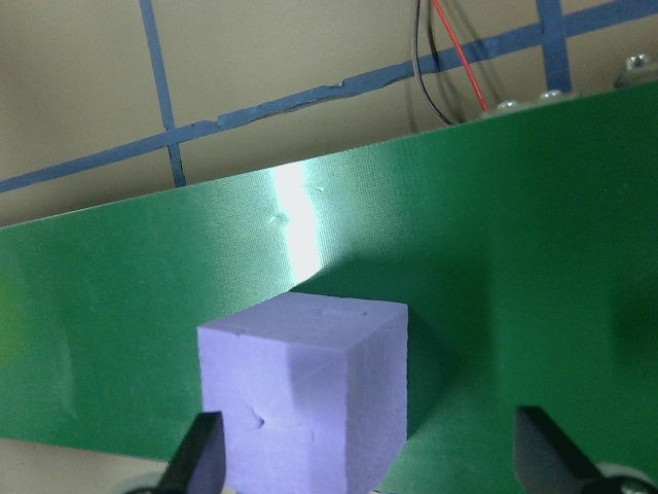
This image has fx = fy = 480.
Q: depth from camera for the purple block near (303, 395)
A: around 15.5 cm
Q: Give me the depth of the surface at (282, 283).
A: around 21.8 cm
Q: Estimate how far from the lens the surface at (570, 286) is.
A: around 16.4 cm
